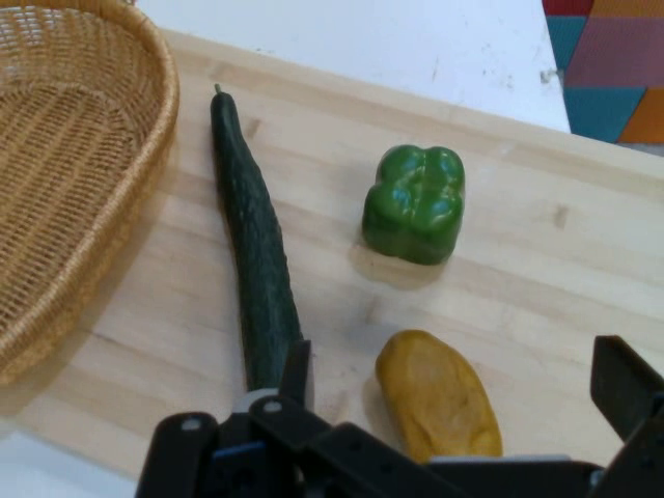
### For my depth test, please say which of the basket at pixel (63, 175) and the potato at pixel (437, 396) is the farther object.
The basket, by depth.

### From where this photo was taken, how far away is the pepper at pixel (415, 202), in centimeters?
I'd say 37.9 centimeters.

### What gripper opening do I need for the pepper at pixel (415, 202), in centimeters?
About 5.9 centimeters, judging by the image.

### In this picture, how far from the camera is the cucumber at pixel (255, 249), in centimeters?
About 41.0 centimeters from the camera.

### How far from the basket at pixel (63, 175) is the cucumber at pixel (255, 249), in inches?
Roughly 7.0 inches in a straight line.

